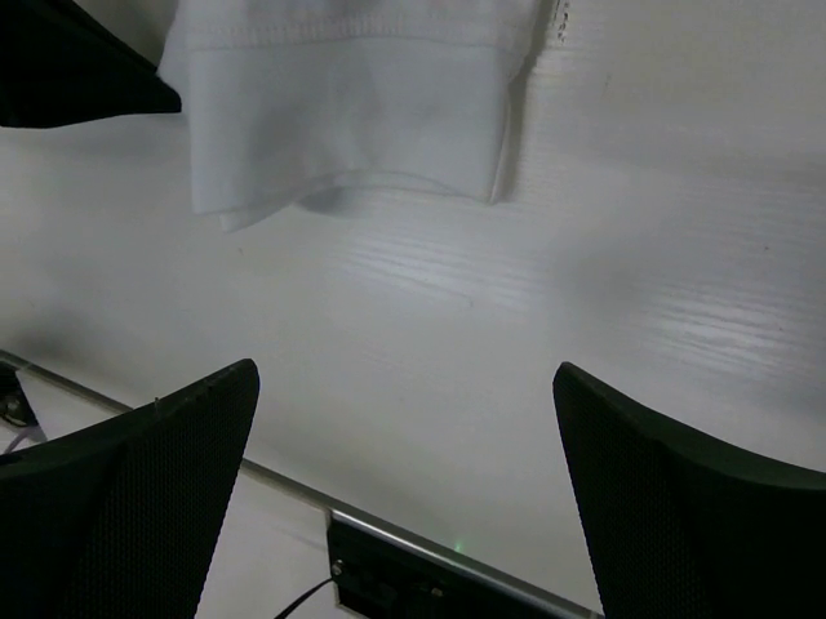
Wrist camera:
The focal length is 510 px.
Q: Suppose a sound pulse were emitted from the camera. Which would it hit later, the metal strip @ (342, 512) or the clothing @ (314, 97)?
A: the metal strip
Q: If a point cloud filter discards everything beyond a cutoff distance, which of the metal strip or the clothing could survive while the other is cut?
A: the clothing
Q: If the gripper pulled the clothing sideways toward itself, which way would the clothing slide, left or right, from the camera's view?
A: right
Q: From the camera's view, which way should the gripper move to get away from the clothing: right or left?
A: right
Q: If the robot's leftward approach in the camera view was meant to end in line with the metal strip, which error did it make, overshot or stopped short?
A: stopped short
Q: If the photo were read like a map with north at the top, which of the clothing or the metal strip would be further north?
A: the clothing
